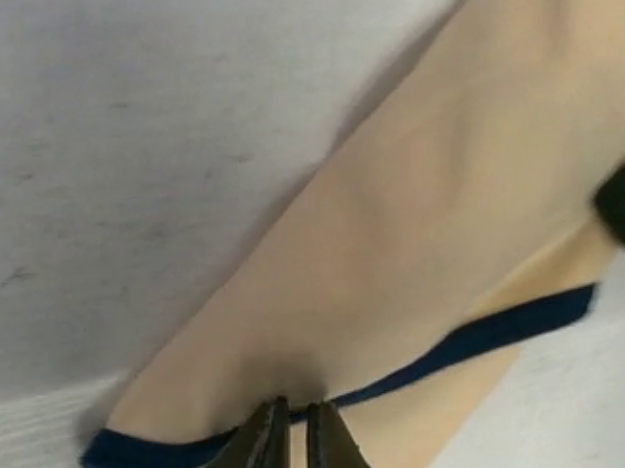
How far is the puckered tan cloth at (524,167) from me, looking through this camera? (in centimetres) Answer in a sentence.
In camera coordinates, the puckered tan cloth at (524,167) has a depth of 16 centimeters.

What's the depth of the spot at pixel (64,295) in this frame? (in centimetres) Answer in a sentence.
The camera is separated from the spot at pixel (64,295) by 14 centimeters.

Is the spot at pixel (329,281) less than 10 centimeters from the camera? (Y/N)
N

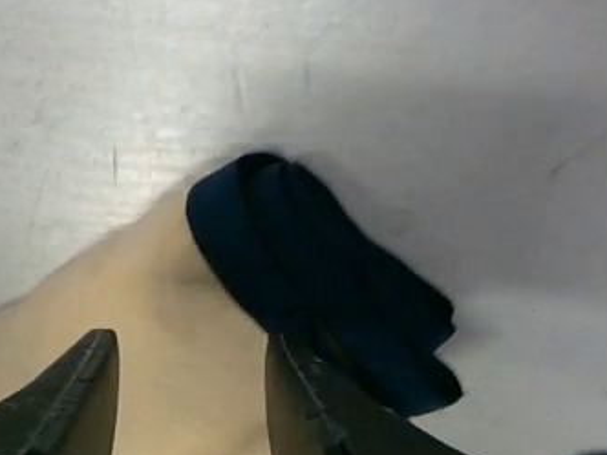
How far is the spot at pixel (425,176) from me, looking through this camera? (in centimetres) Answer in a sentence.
In camera coordinates, the spot at pixel (425,176) has a depth of 17 centimeters.

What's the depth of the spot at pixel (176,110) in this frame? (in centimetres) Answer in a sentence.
The camera is separated from the spot at pixel (176,110) by 17 centimeters.

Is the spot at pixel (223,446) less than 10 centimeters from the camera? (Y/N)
N

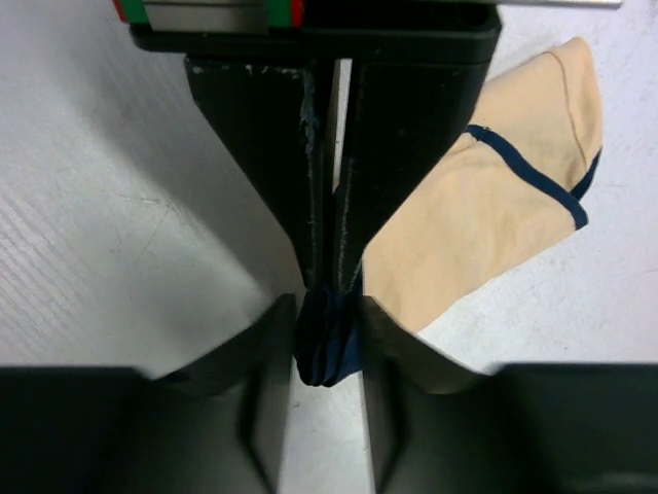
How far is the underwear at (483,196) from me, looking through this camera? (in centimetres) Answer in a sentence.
In camera coordinates, the underwear at (483,196) has a depth of 19 centimeters.

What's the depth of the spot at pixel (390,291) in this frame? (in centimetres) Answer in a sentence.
The camera is separated from the spot at pixel (390,291) by 18 centimeters.

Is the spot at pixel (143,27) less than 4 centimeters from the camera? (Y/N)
N

